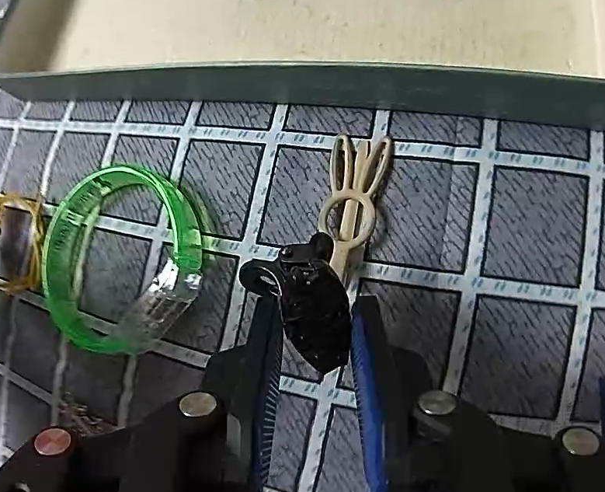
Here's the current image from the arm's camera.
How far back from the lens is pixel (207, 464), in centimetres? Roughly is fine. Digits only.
7
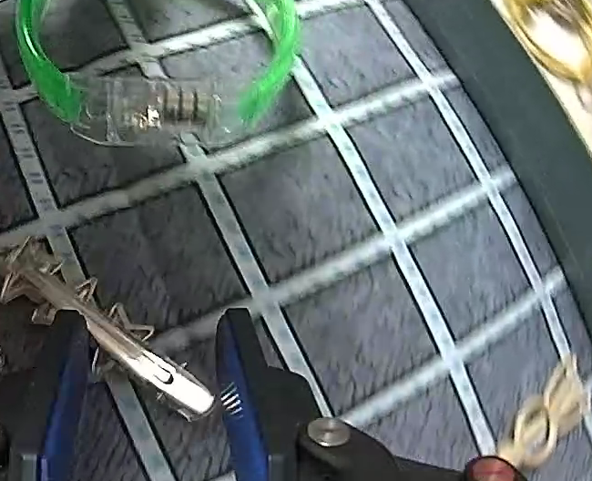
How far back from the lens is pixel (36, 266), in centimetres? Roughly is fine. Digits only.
13
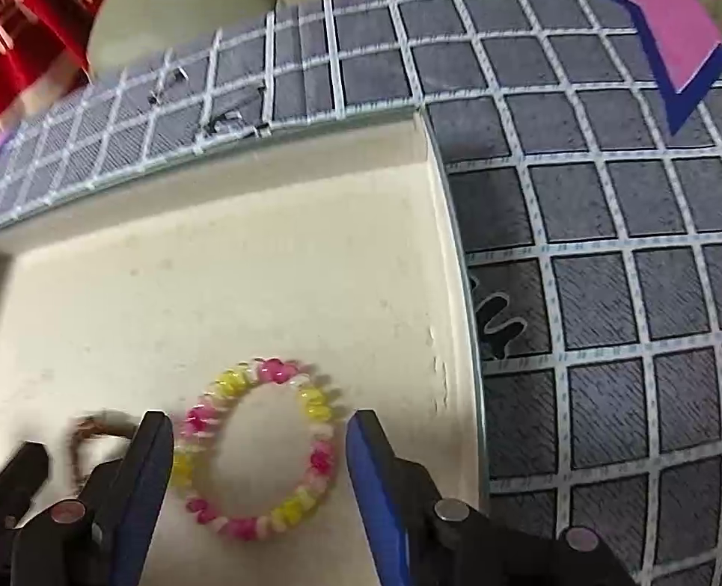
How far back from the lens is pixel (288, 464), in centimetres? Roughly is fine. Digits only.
16
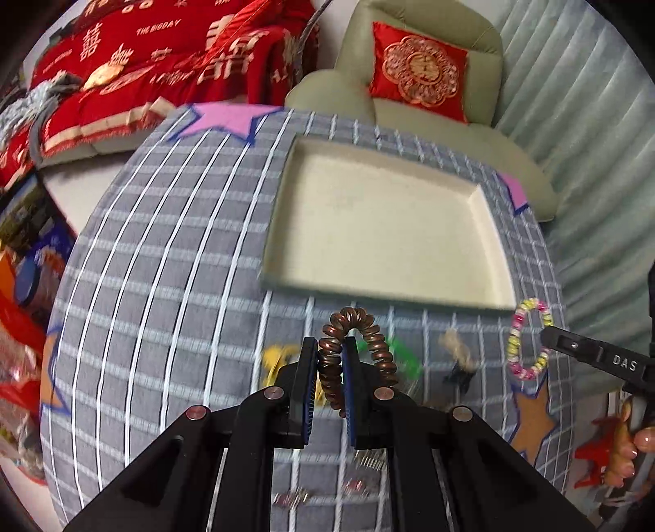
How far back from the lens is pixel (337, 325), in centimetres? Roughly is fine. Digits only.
12
